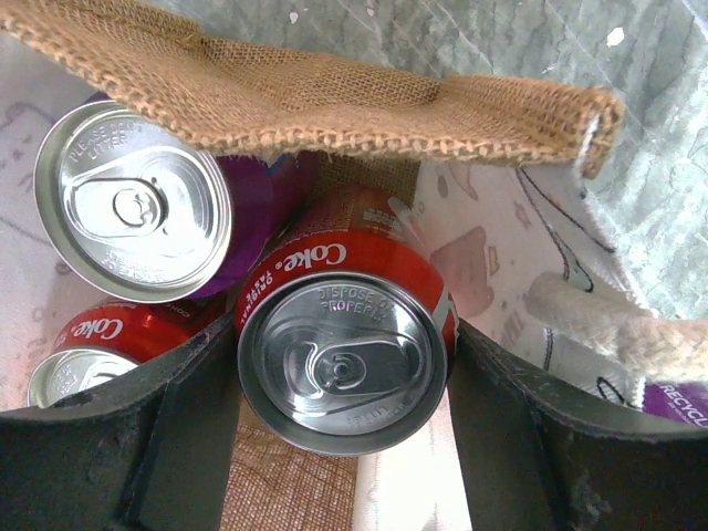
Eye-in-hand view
Prompt: How far away does the point at x=364, y=81 sit from the point where this was shot, in centimetres? Digits only.
Response: 19.2

Prompt: Tell me which of the point at x=210, y=41 and the point at x=187, y=206 sits nearer to the lens.
Response: point at x=187, y=206

Prompt: What's the distance to the point at x=603, y=424 from the camera position, in centimetres? Digits only.
Response: 6.7

Prompt: Does the gap between the lens and the point at x=540, y=334 exceed 20 centimeters? (Y/N)
Response: N

Prompt: Say how far the point at x=548, y=412 is from the point at x=540, y=334. (in centimetres) Digits only.
Response: 4.0

Prompt: what is distance of the point at x=548, y=412 to the camera
(in centimetres) Digits only.
Response: 7.5

Prompt: How far is the point at x=485, y=159 located from the point at x=603, y=424, in centimetres? Digits only.
Response: 4.5

Prompt: How far is the point at x=485, y=159 from where the picture was taken, in centimetres? Digits only.
Response: 6.4

